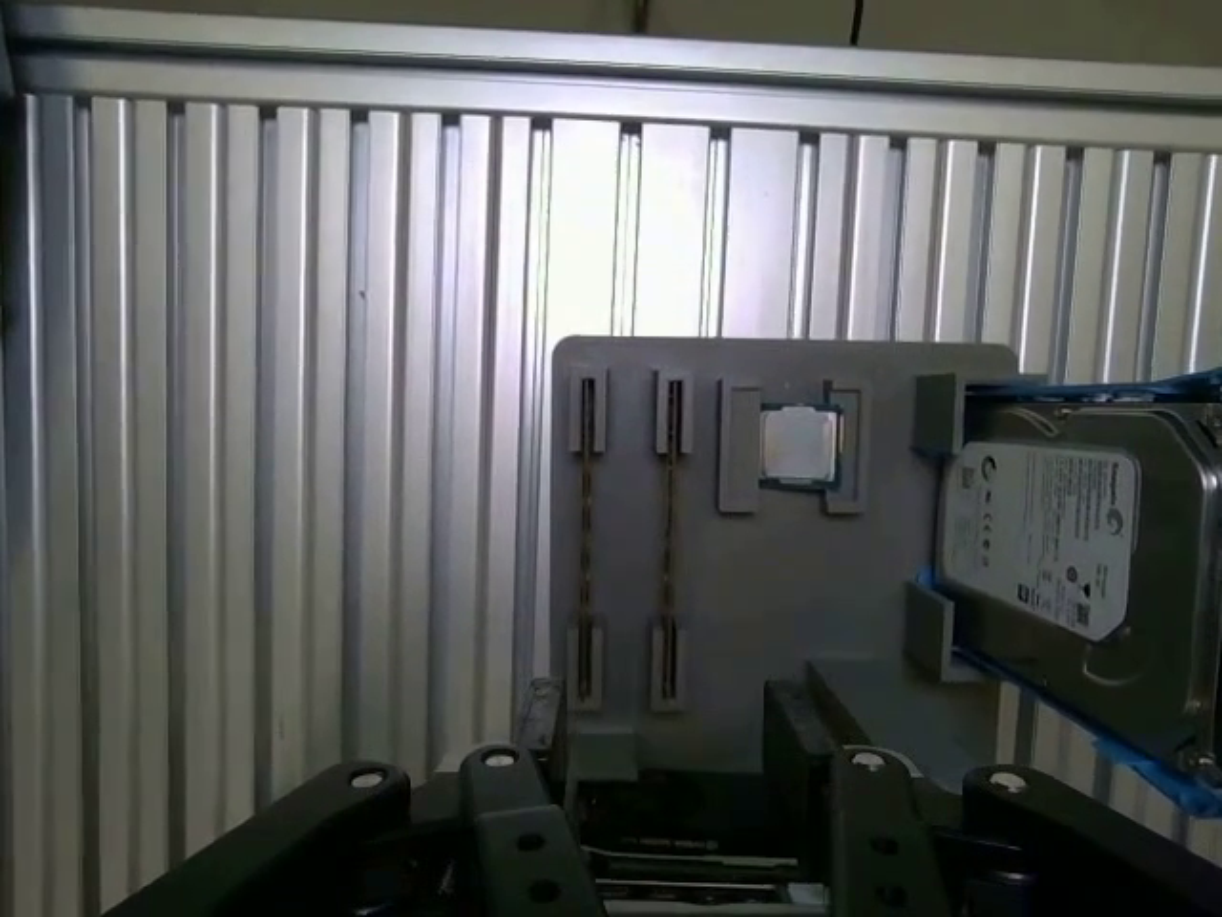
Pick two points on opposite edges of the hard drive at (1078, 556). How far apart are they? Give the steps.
Physical size ≈ 10.5 cm
Edges: (1078, 388), (1078, 717)
Size in the image = 717 - 388 = 329 px
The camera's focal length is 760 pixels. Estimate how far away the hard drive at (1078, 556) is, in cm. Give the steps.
Depth = focal length * physical size / size in the image = 760 * 10.5 / 329 = 24.3 cm
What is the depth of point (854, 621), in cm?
33.7
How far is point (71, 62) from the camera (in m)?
0.325
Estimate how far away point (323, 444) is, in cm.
33.6
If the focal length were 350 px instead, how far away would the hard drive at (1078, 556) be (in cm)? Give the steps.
Depth = focal length * physical size / size in the image = 350 * 10.5 / 329 = 11.2 cm
